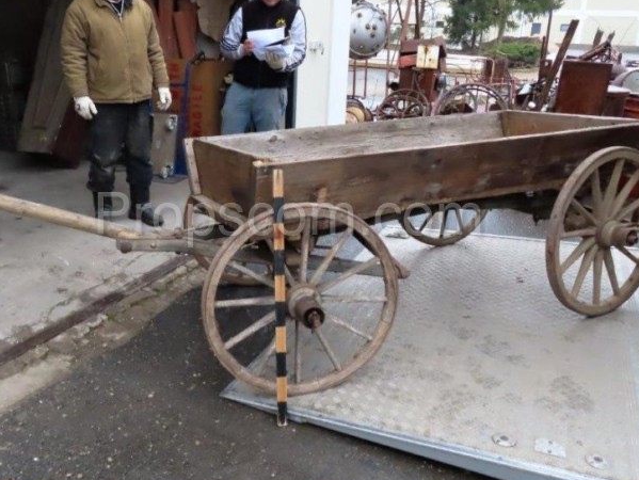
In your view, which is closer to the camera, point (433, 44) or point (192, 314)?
point (192, 314)

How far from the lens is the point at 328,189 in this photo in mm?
2477

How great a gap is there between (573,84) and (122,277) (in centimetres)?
473

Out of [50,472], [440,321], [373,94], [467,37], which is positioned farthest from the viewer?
[467,37]

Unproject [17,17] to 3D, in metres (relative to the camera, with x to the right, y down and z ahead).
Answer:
(-3.23, -2.38, 6.26)

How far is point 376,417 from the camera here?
2.46m

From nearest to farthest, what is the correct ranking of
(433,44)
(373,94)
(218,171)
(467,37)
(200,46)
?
(218,171) → (200,46) → (433,44) → (373,94) → (467,37)

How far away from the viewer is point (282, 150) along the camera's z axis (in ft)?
10.6

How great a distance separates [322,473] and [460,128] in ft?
7.81

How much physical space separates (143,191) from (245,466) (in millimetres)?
2683

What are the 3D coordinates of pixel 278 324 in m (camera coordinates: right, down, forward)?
(-0.16, 0.33, 2.39)

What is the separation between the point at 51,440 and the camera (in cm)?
240

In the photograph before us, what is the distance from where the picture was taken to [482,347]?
2983 mm

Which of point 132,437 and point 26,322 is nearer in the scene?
point 132,437

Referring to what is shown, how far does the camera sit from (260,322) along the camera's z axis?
2.55 meters

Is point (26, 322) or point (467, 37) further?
point (467, 37)

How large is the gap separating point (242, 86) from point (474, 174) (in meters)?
2.41

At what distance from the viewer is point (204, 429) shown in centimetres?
251

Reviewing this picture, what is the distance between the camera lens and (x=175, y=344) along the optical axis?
3.13 m

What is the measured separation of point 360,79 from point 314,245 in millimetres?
16143

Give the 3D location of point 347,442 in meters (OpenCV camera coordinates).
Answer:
(0.11, 0.81, 2.47)

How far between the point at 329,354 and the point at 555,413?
935 millimetres

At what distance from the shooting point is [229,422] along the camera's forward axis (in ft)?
8.39
